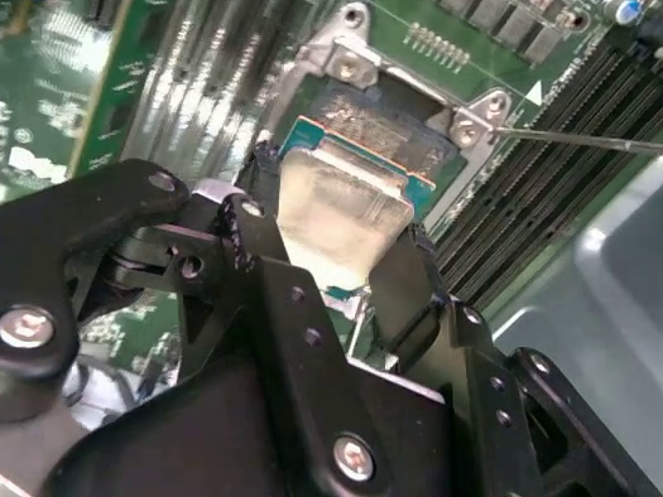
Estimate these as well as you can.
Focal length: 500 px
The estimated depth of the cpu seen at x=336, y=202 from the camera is 145 mm.
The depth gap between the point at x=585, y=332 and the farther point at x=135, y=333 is 42 mm.
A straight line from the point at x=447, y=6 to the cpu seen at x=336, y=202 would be 67 mm long.
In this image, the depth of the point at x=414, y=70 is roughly 162 mm.
